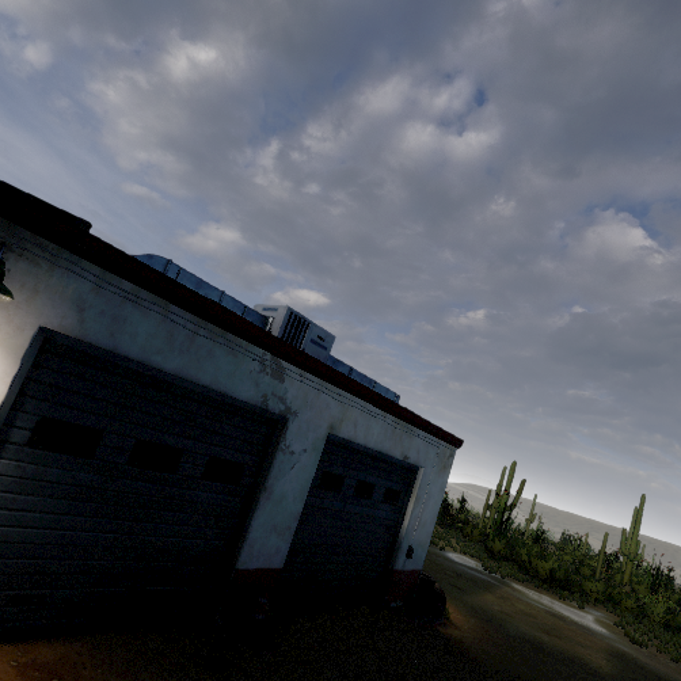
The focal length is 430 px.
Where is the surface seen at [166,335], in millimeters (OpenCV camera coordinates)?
(-2127, -37, 5323)

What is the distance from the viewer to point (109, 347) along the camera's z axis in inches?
191

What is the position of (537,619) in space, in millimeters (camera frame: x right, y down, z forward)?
(7130, 10121, 14985)

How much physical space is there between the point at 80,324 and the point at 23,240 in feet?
3.02

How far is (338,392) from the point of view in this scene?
7672mm

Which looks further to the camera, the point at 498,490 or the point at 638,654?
the point at 498,490

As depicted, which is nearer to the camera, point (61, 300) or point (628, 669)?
point (61, 300)

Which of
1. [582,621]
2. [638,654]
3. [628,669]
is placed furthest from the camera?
[582,621]

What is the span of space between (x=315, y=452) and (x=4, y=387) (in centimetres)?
450

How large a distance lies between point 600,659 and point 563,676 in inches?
147

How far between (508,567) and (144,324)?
30.0 metres

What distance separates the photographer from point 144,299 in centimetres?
509

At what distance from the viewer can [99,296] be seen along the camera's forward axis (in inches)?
187

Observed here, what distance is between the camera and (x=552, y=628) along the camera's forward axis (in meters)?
14.1

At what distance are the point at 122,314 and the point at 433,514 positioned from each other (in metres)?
8.82

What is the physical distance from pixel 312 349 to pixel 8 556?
5.37 metres

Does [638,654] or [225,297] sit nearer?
[225,297]

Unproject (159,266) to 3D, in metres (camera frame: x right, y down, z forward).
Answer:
(-2.65, -1.05, 6.46)

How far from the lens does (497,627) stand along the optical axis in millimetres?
11812

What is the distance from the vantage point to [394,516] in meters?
9.66

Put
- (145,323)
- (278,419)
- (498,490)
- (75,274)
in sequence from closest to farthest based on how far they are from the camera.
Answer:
(75,274) → (145,323) → (278,419) → (498,490)

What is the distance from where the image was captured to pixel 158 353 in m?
5.27

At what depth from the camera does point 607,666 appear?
1151cm
